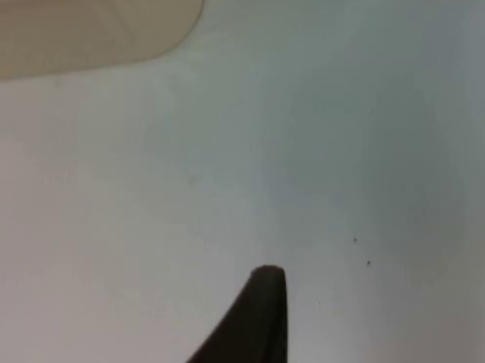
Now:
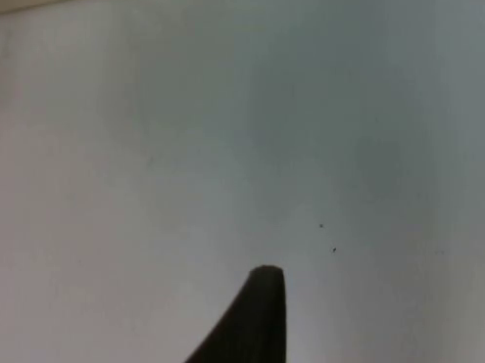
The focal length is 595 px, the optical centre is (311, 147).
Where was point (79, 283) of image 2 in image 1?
[127, 293]
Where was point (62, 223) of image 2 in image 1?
[111, 237]
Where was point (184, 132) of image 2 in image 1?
[224, 151]
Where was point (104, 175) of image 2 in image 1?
[150, 192]
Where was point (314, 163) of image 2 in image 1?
[346, 179]
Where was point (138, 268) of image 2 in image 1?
[181, 279]
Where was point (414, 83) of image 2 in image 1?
[442, 102]
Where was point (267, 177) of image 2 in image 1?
[302, 193]
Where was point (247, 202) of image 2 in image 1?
[283, 216]
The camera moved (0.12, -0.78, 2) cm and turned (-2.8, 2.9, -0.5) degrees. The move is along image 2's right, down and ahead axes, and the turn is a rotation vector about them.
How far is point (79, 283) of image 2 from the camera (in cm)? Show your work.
Same point in image 1: (127, 293)
Lens distortion: small
With the camera's turn undone = (127, 293) rotated by (2.8, -2.9, 0.5) degrees = (94, 263)
Parallax in y = 263 − 283 = -20 px
Pixels from centre = 263 − 147 = 116 px
Depth = (focal length × move down − pixels from centre × move ahead) ÷ parallax = (595 × (-0.78) − 116 × 2) ÷ (-20) = (-464.1 − 232) ÷ (-20) = -696.1 ÷ (-20) = 34.8 cm
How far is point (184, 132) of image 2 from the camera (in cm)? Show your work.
Same point in image 1: (224, 151)
Lens distortion: small
With the camera's turn undone = (224, 151) rotated by (2.8, -2.9, 0.5) degrees = (193, 121)
Parallax in y = 121 − 132 = -11 px
Pixels from centre = 121 − 147 = -26 px
Depth = (focal length × move down − pixels from centre × move ahead) ÷ parallax = (595 × (-0.78) − (-26) × 2) ÷ (-11) = (-464.1 − (-52)) ÷ (-11) = -412.1 ÷ (-11) = 37.5 cm
